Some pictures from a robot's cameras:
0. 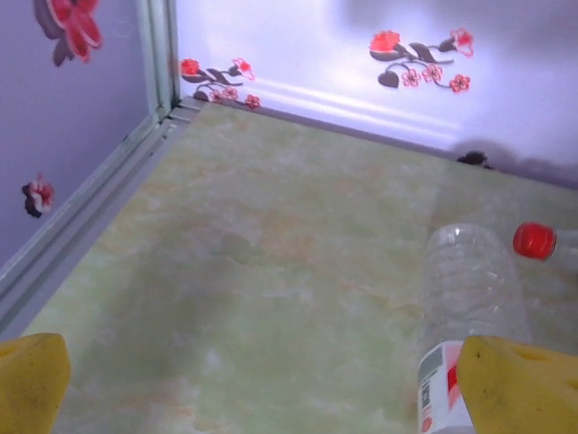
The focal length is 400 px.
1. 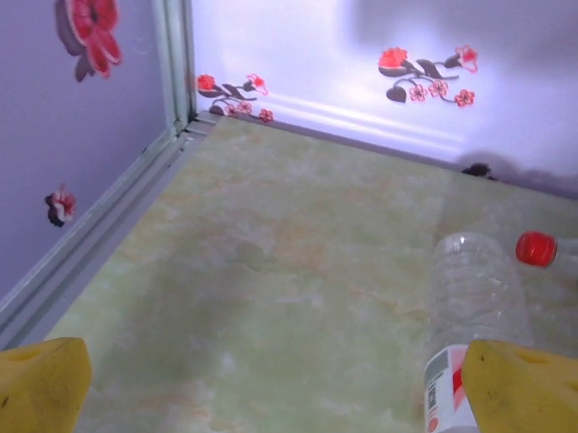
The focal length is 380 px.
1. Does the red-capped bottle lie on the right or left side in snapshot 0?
Right
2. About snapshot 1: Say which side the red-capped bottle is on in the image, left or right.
Right
